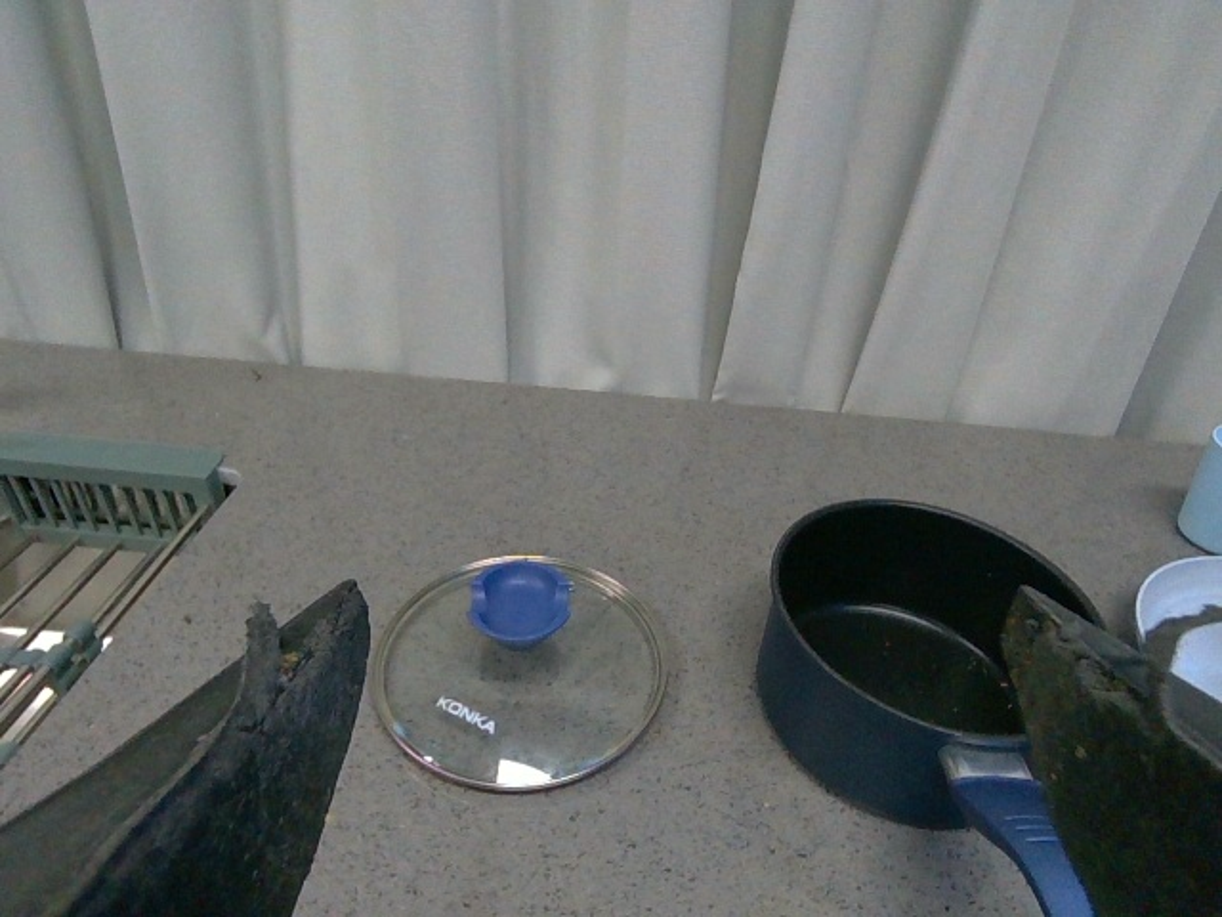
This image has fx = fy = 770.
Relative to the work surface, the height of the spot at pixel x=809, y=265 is 143 millimetres.
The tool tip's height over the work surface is 278 millimetres.
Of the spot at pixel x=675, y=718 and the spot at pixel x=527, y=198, the spot at pixel x=527, y=198 is higher.
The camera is 350 millimetres above the work surface.
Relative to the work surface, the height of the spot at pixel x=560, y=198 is 180 millimetres.
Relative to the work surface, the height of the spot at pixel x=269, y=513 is 0 millimetres.
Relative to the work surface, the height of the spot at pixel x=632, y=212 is 176 millimetres.
